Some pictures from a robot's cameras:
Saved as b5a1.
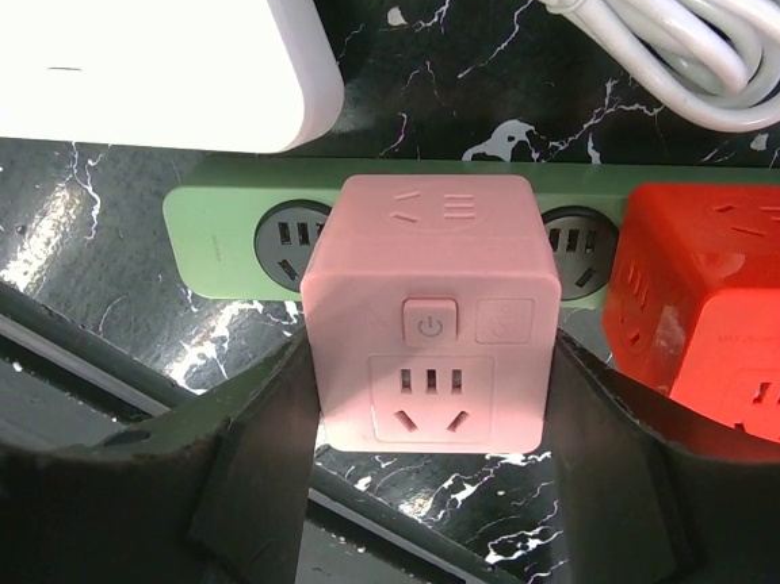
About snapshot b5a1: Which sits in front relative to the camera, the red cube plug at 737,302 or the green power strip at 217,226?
red cube plug
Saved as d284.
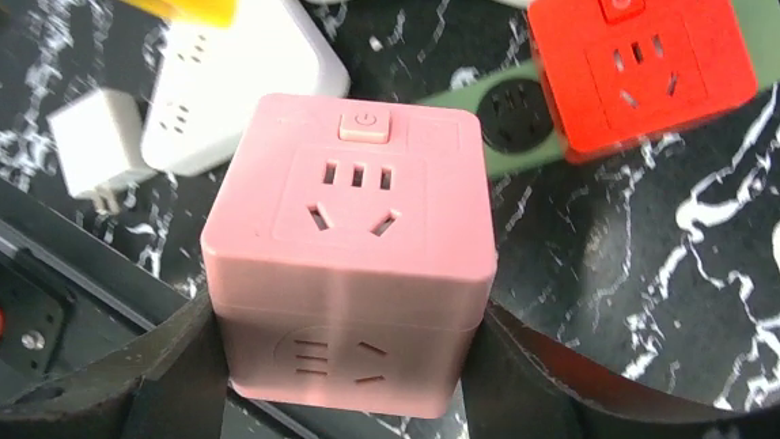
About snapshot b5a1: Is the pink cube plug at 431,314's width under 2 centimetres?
no
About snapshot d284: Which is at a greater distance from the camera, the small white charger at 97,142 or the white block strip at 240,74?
small white charger
